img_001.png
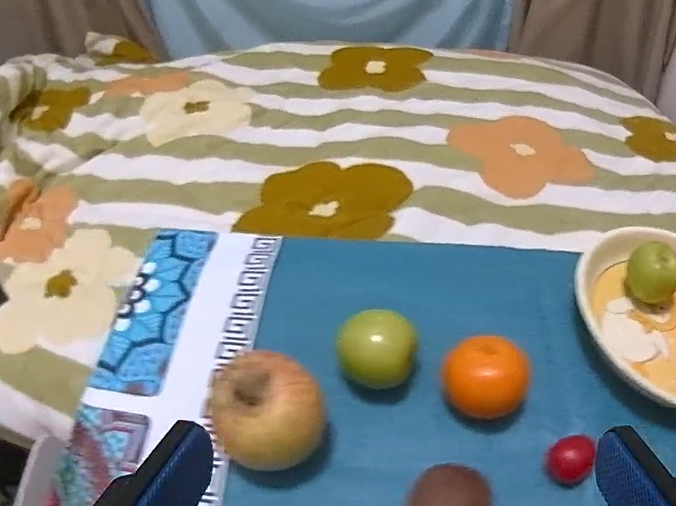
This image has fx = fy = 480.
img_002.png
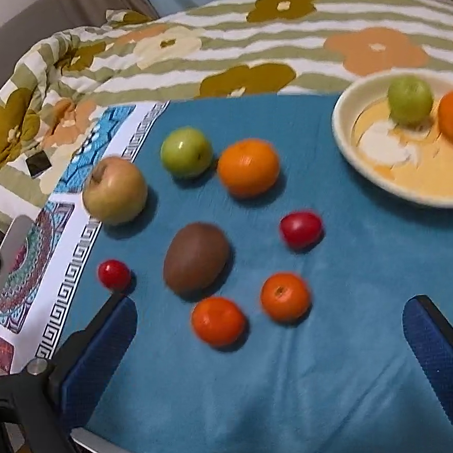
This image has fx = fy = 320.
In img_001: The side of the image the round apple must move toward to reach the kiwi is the right.
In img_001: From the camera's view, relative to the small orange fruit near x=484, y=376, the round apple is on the left.
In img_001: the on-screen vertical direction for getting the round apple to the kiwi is down
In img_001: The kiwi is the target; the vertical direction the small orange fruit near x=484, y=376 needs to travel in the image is down.
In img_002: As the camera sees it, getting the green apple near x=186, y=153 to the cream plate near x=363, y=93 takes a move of 18.9 centimeters to the right, 7.7 centimeters up and 3.1 centimeters forward.
